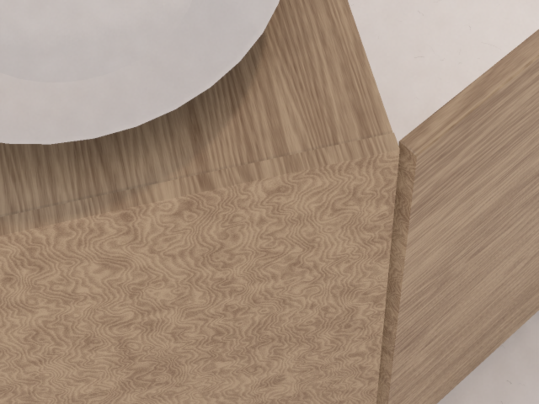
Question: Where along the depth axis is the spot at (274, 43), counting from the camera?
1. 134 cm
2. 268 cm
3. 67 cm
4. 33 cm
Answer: 3

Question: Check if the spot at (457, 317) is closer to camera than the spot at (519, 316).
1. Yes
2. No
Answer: 1

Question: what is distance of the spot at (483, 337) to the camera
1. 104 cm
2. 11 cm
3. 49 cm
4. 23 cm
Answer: 1

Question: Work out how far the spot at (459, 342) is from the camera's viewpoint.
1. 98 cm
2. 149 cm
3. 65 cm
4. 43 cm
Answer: 1

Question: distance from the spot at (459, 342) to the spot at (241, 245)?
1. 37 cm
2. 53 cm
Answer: 1

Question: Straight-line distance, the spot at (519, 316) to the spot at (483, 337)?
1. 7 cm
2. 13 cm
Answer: 1

